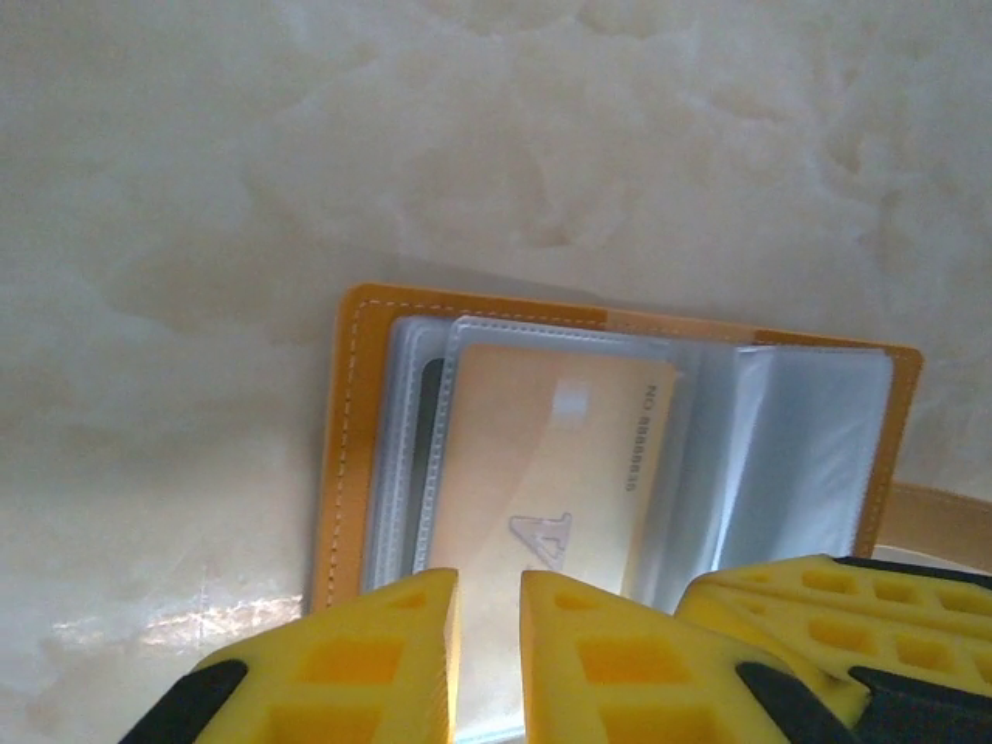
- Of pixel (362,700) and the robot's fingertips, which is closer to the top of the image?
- The robot's fingertips.
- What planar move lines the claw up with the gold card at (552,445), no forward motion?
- Right 0.5 inches / up 0.1 inches.
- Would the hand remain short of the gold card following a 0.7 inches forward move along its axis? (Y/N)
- Y.
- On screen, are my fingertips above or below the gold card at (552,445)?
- Below.
